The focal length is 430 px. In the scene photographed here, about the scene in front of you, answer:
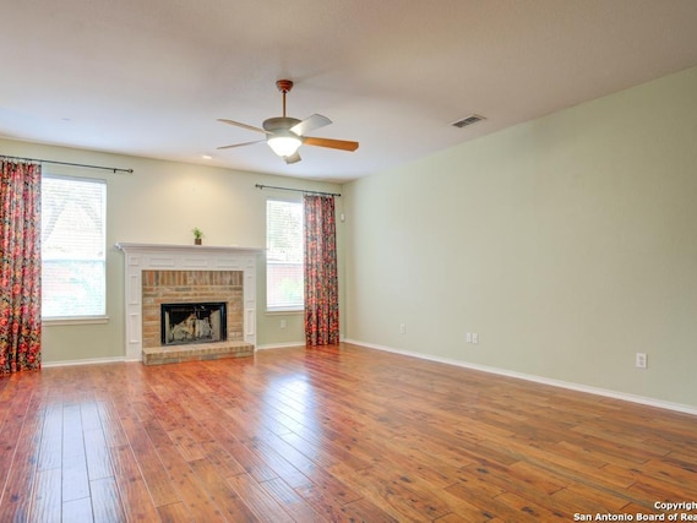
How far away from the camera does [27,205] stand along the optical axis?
5.24 metres

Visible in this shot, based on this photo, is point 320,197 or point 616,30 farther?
point 320,197

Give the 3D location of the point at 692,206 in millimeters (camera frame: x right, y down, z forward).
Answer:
(2854, -458, 3632)

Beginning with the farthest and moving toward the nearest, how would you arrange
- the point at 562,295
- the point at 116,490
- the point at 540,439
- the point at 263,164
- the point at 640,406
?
1. the point at 263,164
2. the point at 562,295
3. the point at 640,406
4. the point at 540,439
5. the point at 116,490

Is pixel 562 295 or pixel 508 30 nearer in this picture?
pixel 508 30

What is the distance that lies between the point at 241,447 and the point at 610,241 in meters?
3.72

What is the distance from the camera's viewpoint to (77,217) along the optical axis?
568 cm

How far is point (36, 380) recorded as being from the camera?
4.66m

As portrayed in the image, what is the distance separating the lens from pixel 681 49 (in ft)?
10.9

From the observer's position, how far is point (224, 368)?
537 centimetres

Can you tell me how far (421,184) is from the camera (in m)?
6.20

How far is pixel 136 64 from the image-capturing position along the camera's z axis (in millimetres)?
3424

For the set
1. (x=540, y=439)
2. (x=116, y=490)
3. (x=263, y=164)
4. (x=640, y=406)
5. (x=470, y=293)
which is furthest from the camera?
(x=263, y=164)

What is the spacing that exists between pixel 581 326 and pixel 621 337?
1.21 feet

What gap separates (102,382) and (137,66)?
3229 mm

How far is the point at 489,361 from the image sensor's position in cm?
519

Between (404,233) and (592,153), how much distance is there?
2.77 metres

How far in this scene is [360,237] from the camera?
7.40m

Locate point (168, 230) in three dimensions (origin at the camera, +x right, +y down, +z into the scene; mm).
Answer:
(-2643, -449, 6244)

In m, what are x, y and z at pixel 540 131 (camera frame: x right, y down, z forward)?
(2.09, -1.41, 4.72)

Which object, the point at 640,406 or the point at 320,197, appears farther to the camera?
the point at 320,197

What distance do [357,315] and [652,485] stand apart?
535 cm

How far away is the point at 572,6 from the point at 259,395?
12.9ft
